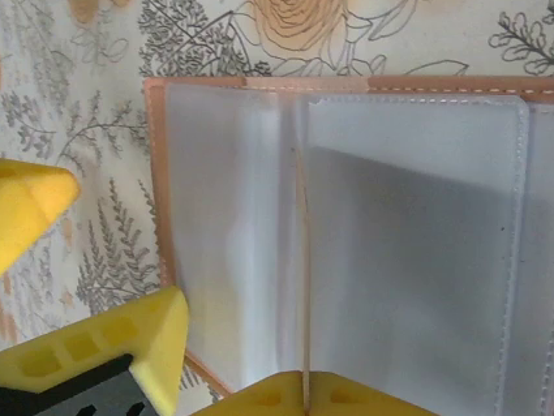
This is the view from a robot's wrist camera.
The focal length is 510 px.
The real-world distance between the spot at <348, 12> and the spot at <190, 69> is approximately 0.071 m.
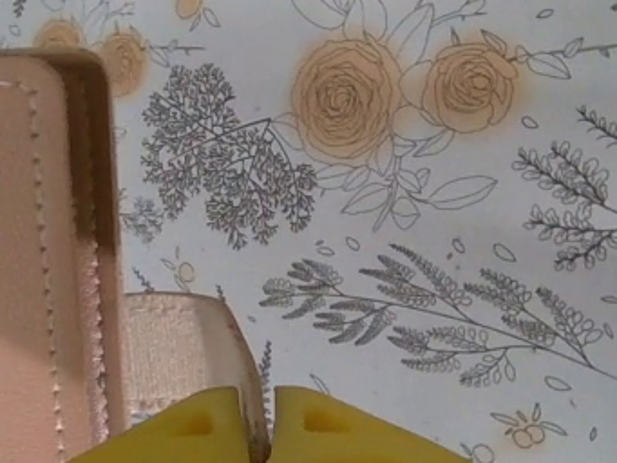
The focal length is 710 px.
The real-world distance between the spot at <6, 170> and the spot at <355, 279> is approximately 0.154 m.
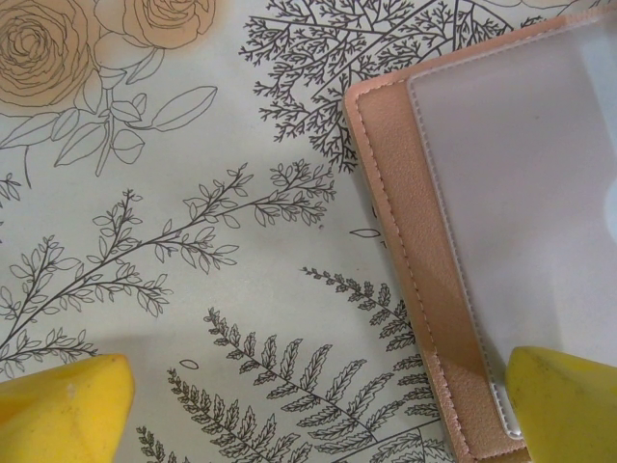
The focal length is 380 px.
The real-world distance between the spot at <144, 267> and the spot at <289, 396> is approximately 0.053 m.
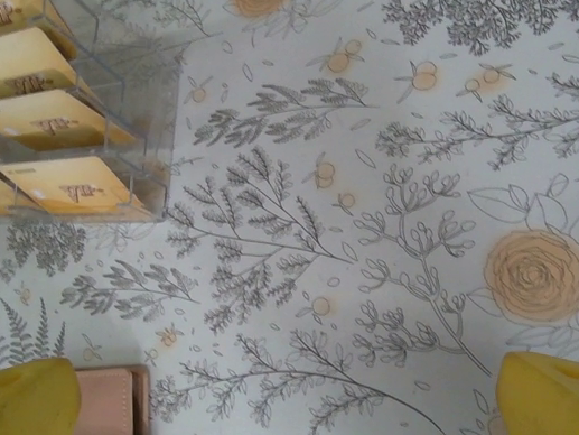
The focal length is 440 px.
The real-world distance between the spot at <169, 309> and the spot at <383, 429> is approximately 0.134 m.
